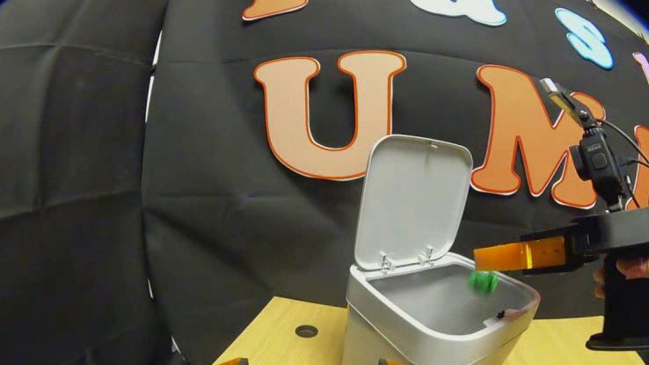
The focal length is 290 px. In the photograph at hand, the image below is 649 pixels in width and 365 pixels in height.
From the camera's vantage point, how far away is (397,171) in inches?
14.81

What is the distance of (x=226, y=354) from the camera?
0.467m

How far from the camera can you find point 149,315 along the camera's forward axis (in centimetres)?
56.6

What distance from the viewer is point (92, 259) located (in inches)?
16.82

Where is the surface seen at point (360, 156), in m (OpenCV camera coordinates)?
(0.074, -0.064, 0.584)

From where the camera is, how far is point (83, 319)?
0.360 meters

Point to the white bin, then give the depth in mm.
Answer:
(415, 351), 223 mm

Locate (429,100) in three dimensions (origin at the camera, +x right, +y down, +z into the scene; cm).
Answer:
(21.5, -20.1, 53.9)

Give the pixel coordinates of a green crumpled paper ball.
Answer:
(482, 281)

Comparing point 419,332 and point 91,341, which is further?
point 91,341

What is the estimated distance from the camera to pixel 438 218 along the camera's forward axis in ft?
1.416

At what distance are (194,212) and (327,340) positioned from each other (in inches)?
18.91

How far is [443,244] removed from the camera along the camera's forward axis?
45.0 cm

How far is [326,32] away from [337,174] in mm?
387

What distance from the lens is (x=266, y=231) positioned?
2.157 feet

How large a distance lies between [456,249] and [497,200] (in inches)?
6.20

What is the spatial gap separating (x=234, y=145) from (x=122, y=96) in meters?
0.323

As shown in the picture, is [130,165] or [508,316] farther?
[130,165]
